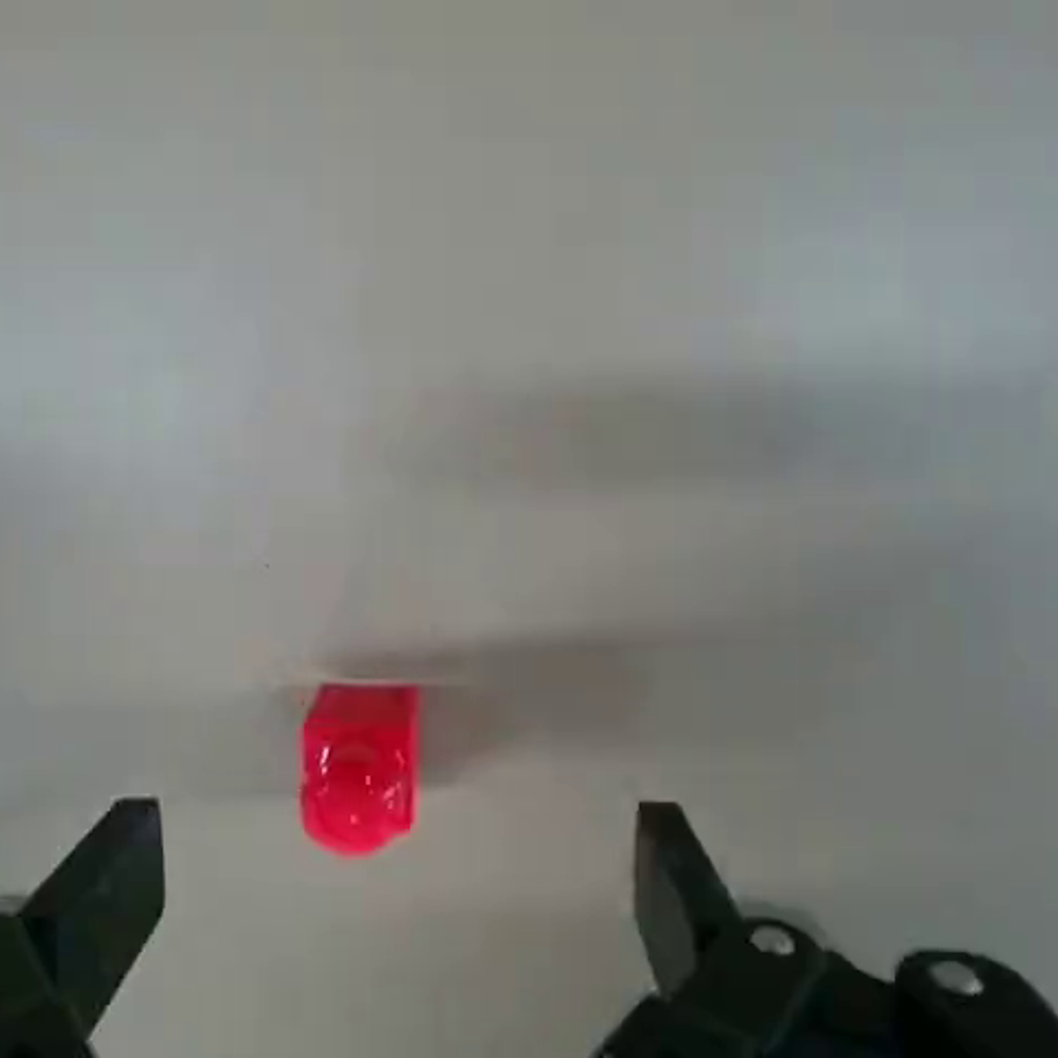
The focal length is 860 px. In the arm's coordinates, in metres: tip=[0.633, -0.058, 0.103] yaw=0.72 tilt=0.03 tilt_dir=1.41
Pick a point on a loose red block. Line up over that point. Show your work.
Loose red block: at (362, 763)
Spot straight below the gripper: (419, 675)
Offset right in the image ~ -0.015 m
Offset up in the image ~ -0.015 m
Image right, in the arm's axes = (cos(yaw), sin(yaw)) = (cos(0.72), sin(0.72)) = (0.752, 0.659)
Image up, in the arm's axes = (-sin(yaw), cos(yaw)) = (-0.659, 0.752)
Move = offset right * image right + offset up * image up = -0.015 * (0.752, 0.659) + (-0.015) * (-0.659, 0.752) = (-0.001, -0.021) m
New position = tip + move = (0.633, -0.058) + (-0.001, -0.021) = (0.632, -0.079) m
Length of the move = sqrt((-0.001)**2 + (-0.021)**2) = 0.021 m
Lined up to begin with (within 0.02 m)? 0.021 >= 0.02, so no
